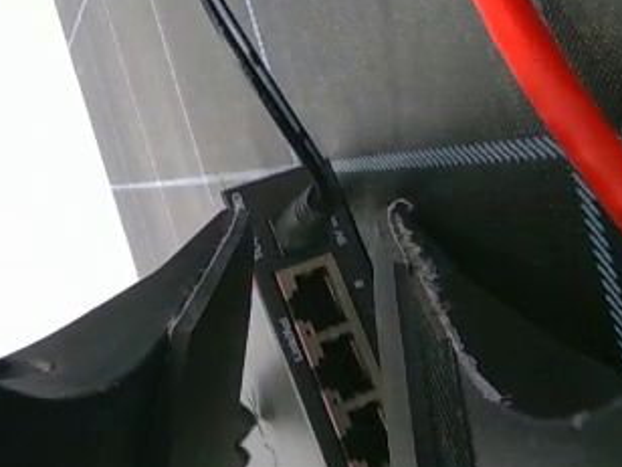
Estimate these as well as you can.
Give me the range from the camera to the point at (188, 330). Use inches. 3.5
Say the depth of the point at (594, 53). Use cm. 8.6
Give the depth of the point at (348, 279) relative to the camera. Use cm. 16.2
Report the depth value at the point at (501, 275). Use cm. 12.2
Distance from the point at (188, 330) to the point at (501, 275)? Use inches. 2.1
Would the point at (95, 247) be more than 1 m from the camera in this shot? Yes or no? No
